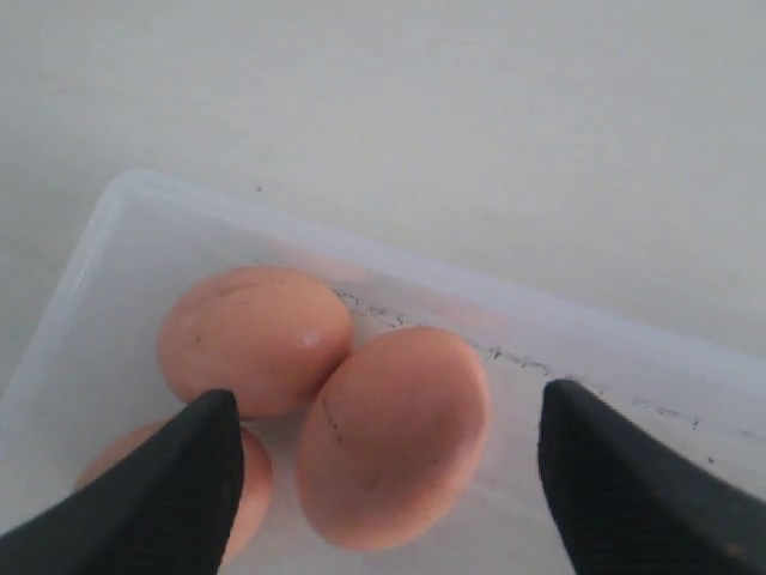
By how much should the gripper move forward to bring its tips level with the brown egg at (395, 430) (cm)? 1.2 cm
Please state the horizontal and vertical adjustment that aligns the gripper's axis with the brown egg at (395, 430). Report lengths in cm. right 0.2 cm / down 0.9 cm
